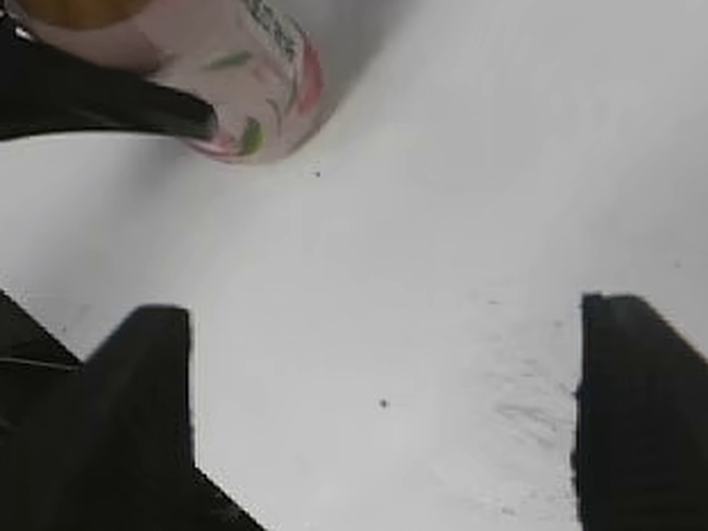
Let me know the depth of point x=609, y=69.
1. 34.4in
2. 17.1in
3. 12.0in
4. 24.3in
2
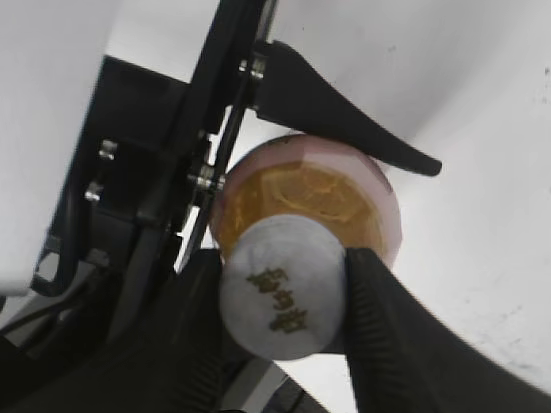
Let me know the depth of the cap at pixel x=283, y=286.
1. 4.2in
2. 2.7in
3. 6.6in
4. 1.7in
1
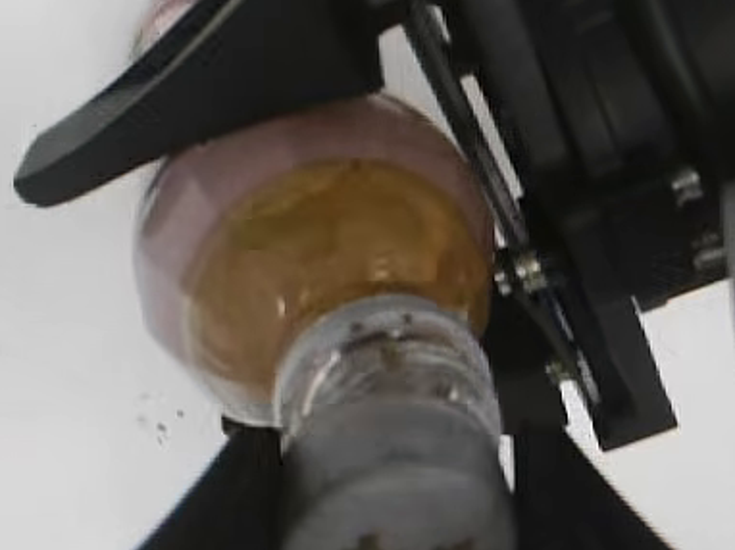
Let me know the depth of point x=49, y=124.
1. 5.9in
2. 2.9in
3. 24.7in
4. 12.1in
4
